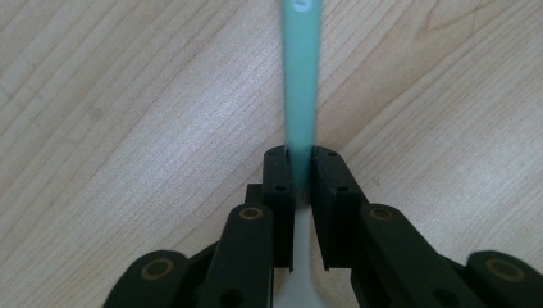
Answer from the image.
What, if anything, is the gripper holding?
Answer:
The gripper is holding a slim teal and white handle.
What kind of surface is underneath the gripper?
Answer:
A pale wood-grain surface
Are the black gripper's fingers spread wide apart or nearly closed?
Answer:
The fingers are nearly closed.
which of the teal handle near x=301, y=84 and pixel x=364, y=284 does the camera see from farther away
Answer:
The teal handle near x=301, y=84
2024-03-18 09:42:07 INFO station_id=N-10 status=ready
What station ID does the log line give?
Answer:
N-10
